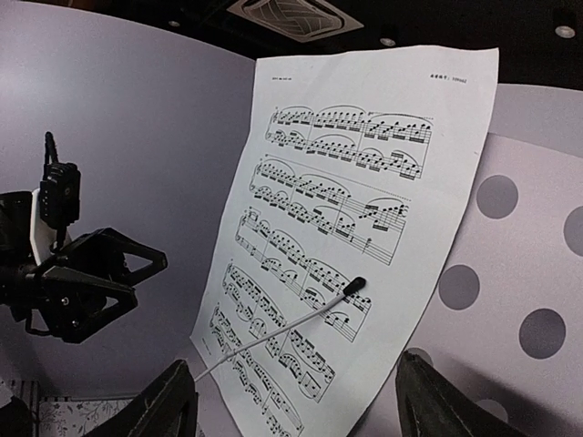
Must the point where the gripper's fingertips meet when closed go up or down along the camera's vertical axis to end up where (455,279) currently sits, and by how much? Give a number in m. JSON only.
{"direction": "up", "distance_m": 0.025}

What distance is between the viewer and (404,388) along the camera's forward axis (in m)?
0.09

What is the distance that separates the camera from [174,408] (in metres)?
0.08

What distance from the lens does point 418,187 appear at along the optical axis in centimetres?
14.2

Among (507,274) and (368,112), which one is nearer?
(507,274)

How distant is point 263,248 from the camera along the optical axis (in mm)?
237

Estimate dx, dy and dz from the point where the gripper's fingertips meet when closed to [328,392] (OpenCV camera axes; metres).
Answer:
(0.019, 0.048, 0.063)

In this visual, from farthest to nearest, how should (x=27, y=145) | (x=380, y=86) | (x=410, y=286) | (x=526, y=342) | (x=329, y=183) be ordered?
(x=27, y=145) → (x=329, y=183) → (x=380, y=86) → (x=410, y=286) → (x=526, y=342)

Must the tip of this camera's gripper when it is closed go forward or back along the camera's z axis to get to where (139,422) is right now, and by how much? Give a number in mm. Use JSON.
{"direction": "back", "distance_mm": 37}

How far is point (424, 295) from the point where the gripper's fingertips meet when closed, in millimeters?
71

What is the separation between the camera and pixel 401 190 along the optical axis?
15.0cm

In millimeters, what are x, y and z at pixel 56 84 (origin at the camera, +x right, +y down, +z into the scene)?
(-488, -273, 468)

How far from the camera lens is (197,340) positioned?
30.0cm

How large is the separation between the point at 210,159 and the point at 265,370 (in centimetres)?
60.2

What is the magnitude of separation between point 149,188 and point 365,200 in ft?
2.01

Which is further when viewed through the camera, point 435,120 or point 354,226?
point 354,226

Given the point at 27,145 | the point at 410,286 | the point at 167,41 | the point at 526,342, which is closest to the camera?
the point at 526,342

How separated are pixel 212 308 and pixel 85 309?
12.3 centimetres

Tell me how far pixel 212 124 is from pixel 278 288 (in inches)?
23.06

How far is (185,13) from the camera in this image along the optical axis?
251.4 centimetres

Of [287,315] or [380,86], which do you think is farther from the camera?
[287,315]

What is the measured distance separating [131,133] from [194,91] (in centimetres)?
17.3

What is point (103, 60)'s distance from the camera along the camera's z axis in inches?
20.17

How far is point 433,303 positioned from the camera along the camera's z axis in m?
0.13

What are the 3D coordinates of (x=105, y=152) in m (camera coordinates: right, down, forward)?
(-0.403, -0.138, 0.574)

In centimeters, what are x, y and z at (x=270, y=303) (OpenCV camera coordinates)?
(-1.7, 6.3, 21.7)

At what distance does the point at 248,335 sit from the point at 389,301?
131mm
